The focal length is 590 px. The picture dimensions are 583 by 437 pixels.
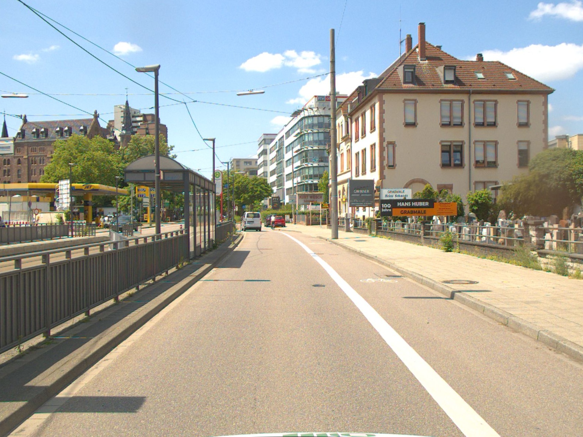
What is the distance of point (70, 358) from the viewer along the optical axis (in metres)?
5.84

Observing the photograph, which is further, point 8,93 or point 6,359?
point 8,93

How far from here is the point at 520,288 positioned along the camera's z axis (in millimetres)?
11245

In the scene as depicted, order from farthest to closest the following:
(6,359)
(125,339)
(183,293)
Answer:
(183,293) > (125,339) > (6,359)

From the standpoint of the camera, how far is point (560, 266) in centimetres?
1326

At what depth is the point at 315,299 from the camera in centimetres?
1060

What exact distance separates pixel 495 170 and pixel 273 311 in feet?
148

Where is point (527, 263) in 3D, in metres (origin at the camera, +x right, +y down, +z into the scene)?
(6.00, 1.08, 14.89)

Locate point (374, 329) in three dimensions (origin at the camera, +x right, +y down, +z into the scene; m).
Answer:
(1.13, 1.44, 8.02)

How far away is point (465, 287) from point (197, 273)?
624 cm

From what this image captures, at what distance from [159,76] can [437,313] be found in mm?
8275

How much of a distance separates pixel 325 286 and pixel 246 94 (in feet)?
83.8

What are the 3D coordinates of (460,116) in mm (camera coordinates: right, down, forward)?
(14480, -8313, 50141)

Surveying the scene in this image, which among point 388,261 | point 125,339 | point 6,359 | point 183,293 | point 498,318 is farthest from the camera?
point 388,261

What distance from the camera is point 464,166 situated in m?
50.1

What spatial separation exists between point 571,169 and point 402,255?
19.3 meters

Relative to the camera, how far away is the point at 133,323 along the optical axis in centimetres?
783

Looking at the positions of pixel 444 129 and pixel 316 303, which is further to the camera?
pixel 444 129

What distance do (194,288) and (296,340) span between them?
5.46 meters

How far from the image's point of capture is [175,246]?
14.8 metres

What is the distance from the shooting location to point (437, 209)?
36544mm

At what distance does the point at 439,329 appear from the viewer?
7.88m

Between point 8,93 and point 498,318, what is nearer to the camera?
point 498,318
